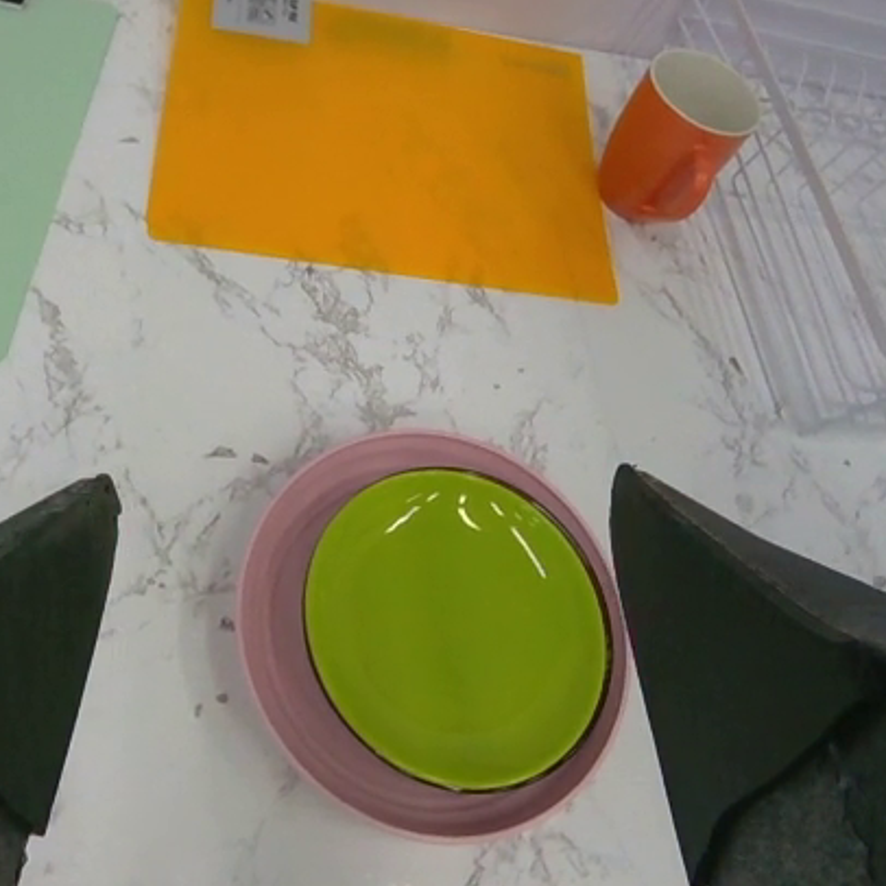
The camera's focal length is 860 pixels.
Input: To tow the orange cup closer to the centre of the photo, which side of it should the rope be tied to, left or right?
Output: Left.
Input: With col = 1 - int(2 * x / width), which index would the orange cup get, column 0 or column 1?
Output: Column 0.
